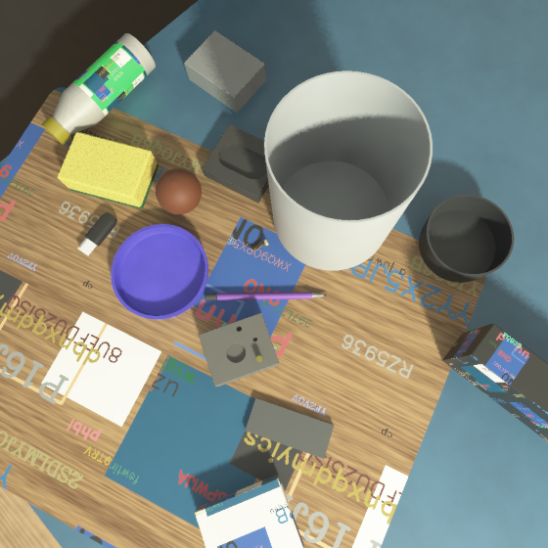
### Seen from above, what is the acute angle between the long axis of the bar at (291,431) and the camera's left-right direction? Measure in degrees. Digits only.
19

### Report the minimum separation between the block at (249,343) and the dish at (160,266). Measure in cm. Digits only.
3.0

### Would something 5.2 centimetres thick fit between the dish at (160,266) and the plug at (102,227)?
nope

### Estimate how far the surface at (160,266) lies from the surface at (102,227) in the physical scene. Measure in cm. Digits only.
7.7

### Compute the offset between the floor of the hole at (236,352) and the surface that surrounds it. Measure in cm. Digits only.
0.5

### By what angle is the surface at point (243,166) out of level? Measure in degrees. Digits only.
0

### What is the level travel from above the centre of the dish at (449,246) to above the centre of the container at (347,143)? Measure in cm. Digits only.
13.9

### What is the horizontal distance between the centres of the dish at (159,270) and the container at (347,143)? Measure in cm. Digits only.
19.4

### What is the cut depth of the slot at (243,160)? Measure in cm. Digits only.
0.8

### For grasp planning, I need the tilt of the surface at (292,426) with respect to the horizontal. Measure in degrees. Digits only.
0

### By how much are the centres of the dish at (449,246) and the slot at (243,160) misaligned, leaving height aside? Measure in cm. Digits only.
24.8

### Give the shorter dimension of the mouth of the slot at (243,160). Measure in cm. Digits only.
3.1

